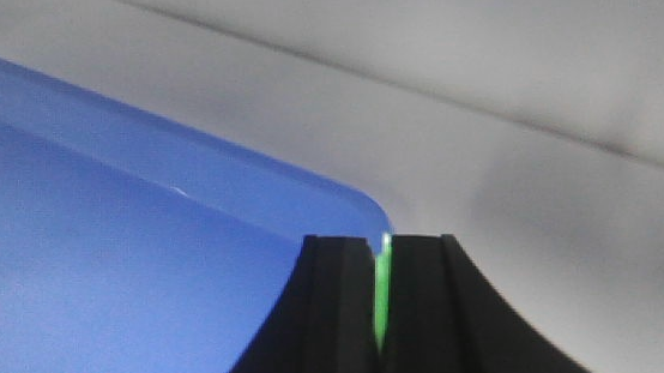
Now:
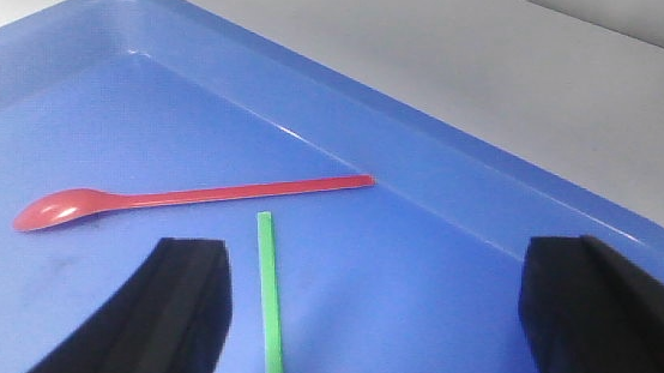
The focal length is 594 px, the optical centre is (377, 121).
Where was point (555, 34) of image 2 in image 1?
[331, 81]
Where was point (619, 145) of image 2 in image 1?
[362, 153]
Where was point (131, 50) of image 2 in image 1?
out of view
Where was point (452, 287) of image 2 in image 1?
[211, 250]
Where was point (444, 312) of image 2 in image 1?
[202, 266]
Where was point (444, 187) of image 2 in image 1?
[212, 183]
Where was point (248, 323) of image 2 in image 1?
[40, 287]
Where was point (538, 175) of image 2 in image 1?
[278, 165]
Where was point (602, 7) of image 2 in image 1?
[368, 60]
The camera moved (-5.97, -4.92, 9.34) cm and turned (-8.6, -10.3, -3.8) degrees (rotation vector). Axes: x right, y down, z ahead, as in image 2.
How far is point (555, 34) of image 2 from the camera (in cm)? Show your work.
In image 1: (331, 81)
Lens distortion: small
Corrected for the turn = (331, 81) rotated by (8.6, 10.3, 3.8) degrees = (444, -10)
Disparity in x = 444 − 555 = -111 px
Pixels from centre = 444 − 377 = 67 px
Depth = (focal length × move right − pixels from centre × move ahead) ÷ disparity = (594 × (-5.97) − 67 × 9.34) ÷ (-111) = (-3546.18 − 625.78) ÷ (-111) = -4171.96 ÷ (-111) = 37.6 cm
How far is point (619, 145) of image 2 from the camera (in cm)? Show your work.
In image 1: (362, 153)
Lens distortion: small
Corrected for the turn = (362, 153) rotated by (8.6, 10.3, 3.8) degrees = (471, 66)
Disparity in x = 471 − 619 = -148 px
Pixels from centre = 471 − 377 = 94 px
Depth = (focal length × move right − pixels from centre × move ahead) ÷ disparity = (594 × (-5.97) − 94 × 9.34) ÷ (-148) = (-3546.18 − 877.96) ÷ (-148) = -4424.14 ÷ (-148) = 29.9 cm
